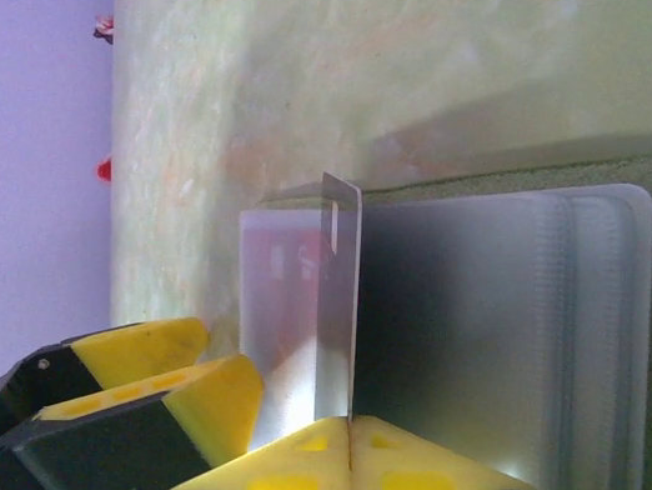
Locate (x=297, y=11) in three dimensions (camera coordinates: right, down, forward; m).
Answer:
(-0.010, -0.083, 0.175)

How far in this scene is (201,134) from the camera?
0.878 ft

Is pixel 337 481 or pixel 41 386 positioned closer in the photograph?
pixel 337 481

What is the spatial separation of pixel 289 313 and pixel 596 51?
12.3 centimetres

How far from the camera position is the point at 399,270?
12.4 centimetres

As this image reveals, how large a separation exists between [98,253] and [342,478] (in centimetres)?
63.2

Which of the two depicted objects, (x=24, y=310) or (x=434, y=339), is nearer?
(x=434, y=339)

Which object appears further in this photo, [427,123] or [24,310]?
[24,310]

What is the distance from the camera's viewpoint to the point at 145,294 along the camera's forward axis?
1.276 ft

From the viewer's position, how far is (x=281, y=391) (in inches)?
6.92

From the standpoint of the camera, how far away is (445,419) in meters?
0.108

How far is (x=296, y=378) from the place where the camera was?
168 millimetres

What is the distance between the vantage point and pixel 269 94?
19.5 centimetres

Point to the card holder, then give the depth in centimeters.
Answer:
(475, 326), 10.1 centimeters

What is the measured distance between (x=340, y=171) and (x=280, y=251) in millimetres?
42

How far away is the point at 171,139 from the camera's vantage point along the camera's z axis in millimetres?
323

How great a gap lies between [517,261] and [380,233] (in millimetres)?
45

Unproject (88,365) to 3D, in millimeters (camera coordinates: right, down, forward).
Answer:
(-113, 57, 233)

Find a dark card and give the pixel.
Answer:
(341, 308)
